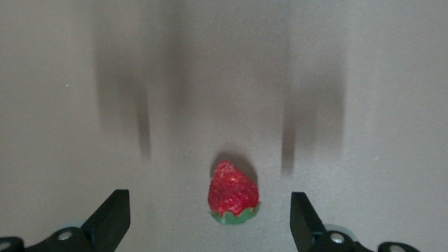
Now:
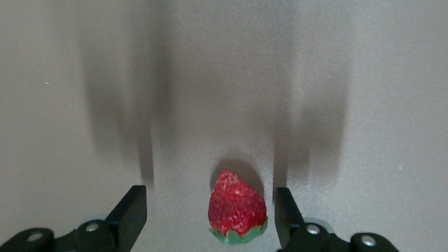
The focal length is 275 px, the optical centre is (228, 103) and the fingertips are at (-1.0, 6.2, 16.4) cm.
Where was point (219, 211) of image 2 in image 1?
[217, 195]
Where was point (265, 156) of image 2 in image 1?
[258, 149]
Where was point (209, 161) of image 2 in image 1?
[209, 152]
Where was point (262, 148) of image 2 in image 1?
[255, 141]
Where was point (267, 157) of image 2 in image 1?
[260, 149]
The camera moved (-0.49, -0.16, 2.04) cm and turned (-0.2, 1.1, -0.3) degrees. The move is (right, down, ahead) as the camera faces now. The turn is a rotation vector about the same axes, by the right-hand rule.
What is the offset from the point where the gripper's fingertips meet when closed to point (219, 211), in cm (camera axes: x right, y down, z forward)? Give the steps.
Match in image 1: (217, 195)
Lens distortion: small
Corrected for the turn = (217, 195) rotated by (0.2, -1.1, 0.3) degrees = (211, 194)
Shift in y = 194 − 211 = -17 px
Pixels from centre = 194 − 103 = 91 px
Depth = (focal length × move down − pixels from centre × move ahead) ÷ shift = (275 × (-0.16) − 91 × 2.04) ÷ (-17) = (-44 − 185.64) ÷ (-17) = -229.64 ÷ (-17) = 13.5 cm
Right of the camera = (x − centre x) × depth ÷ focal length = (219 − 228) × 13.5 ÷ 275 = -0.4 cm
Down from the camera = (y − centre y) × depth ÷ focal length = (211 − 103) × 13.5 ÷ 275 = 5.3 cm
Offset = (right, down, depth) − fingertips = (-0.4, 5.3, 13.5) − (-1.0, 6.2, 16.4) = (0.6, -0.9, -2.9) cm
Between the fingers? maybe
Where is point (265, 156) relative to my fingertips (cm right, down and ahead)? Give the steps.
Match in image 1: (258, 149)
Lens distortion: small
Corrected for the turn = (258, 149) rotated by (0.2, -1.1, 0.3) degrees = (252, 148)
Shift in x = 252 − 265 = -13 px
Pixels from centre = 252 − 228 = 24 px
Depth = (focal length × move right − pixels from centre × move ahead) ÷ shift = (275 × (-0.49) − 24 × 2.04) ÷ (-13) = (-134.75 − 48.96) ÷ (-13) = -183.71 ÷ (-13) = 14.1 cm
Right of the camera = (x − centre x) × depth ÷ focal length = (265 − 228) × 14.1 ÷ 275 = 1.9 cm
Down from the camera = (y − centre y) × depth ÷ focal length = (156 − 103) × 14.1 ÷ 275 = 2.7 cm
Offset = (right, down, depth) − fingertips = (1.9, 2.7, 14.1) − (-1.0, 6.2, 16.4) = (2.9, -3.5, -2.3) cm
Between the fingers? no
